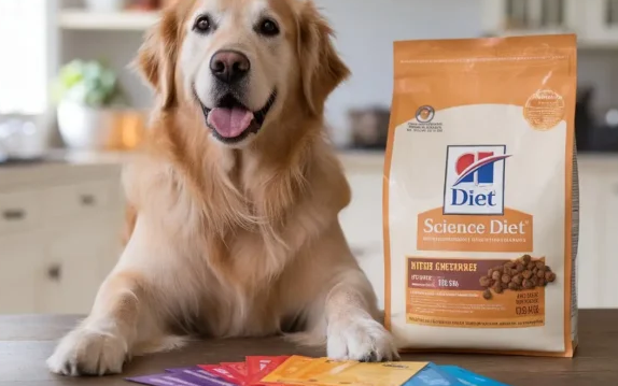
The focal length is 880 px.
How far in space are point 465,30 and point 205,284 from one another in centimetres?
367

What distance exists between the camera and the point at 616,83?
4644 millimetres

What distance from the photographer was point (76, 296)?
3.28m

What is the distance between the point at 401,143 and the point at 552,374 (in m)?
0.32

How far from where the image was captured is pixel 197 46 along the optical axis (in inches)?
57.9

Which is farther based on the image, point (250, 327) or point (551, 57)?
point (250, 327)

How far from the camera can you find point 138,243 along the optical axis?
1.33 m

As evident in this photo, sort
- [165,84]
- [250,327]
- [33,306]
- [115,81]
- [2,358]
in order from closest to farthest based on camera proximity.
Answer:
[2,358]
[250,327]
[165,84]
[33,306]
[115,81]

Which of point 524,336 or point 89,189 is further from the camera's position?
point 89,189

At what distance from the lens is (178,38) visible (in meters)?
1.53

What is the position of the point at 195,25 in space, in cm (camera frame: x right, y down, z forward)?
(-19, -28, 148)

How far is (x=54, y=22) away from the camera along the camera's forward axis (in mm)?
4166

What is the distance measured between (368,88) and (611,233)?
1.51 meters

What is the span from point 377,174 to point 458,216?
9.48ft

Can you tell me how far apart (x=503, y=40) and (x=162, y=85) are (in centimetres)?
67

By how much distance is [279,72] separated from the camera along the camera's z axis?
1.44 m

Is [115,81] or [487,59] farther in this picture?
[115,81]

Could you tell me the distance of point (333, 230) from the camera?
134 centimetres

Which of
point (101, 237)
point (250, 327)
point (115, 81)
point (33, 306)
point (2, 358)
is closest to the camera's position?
point (2, 358)

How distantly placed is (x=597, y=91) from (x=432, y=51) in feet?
12.7

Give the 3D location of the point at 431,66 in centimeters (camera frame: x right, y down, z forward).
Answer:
(15, -15, 107)

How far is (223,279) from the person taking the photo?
1254mm

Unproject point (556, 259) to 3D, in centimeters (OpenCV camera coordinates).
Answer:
(29, 8, 102)
